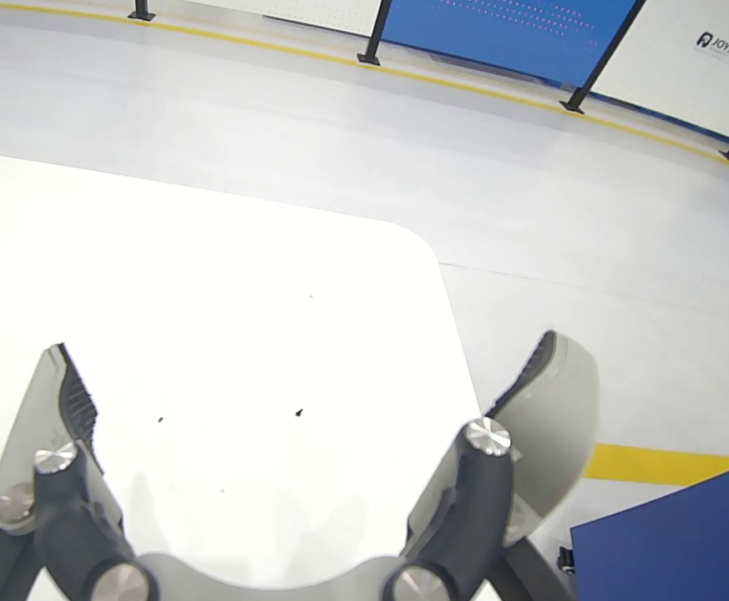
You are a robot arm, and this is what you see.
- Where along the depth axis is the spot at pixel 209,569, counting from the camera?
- 0.6 ft
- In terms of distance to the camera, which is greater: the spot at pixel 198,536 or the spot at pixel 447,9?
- the spot at pixel 447,9
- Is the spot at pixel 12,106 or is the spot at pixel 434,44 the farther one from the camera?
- the spot at pixel 434,44
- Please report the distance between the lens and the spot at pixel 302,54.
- 7.9 ft
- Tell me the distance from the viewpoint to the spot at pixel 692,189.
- 9.0 ft
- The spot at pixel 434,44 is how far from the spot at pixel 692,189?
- 6.0 ft
